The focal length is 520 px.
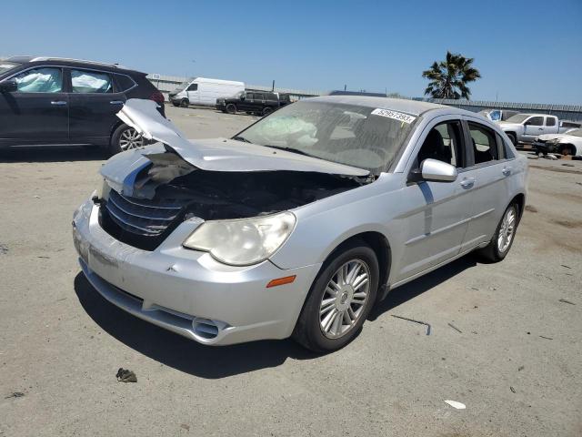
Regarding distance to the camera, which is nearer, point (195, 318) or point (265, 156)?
point (195, 318)

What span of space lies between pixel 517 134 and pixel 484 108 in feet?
49.5

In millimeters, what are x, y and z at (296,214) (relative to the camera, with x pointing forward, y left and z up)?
(2963, -34, 24)

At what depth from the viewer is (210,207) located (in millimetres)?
3189

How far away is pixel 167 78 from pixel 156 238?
153 ft

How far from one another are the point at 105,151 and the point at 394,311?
27.6ft

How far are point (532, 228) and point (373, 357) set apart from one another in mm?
5214

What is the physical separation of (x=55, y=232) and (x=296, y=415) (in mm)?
3624

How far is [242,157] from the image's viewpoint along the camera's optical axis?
3.29m

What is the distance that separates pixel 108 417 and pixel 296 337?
1.15 meters

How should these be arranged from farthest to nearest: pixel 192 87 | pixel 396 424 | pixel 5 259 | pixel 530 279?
pixel 192 87 > pixel 530 279 > pixel 5 259 > pixel 396 424

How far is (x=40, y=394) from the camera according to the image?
267 centimetres

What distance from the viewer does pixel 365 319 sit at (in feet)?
11.9

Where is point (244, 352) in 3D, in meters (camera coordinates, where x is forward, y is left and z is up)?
(3.29, 0.30, -0.86)

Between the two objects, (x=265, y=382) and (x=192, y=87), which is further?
(x=192, y=87)

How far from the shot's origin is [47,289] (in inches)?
154

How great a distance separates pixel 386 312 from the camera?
4133mm

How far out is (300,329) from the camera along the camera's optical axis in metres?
3.12

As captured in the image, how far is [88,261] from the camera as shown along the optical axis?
334cm

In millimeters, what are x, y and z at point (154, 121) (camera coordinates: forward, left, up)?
(3285, 872, 617)

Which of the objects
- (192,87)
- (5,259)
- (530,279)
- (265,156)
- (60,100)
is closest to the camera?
(265,156)

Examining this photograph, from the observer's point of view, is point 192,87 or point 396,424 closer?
point 396,424

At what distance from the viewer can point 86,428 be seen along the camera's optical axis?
2461 millimetres
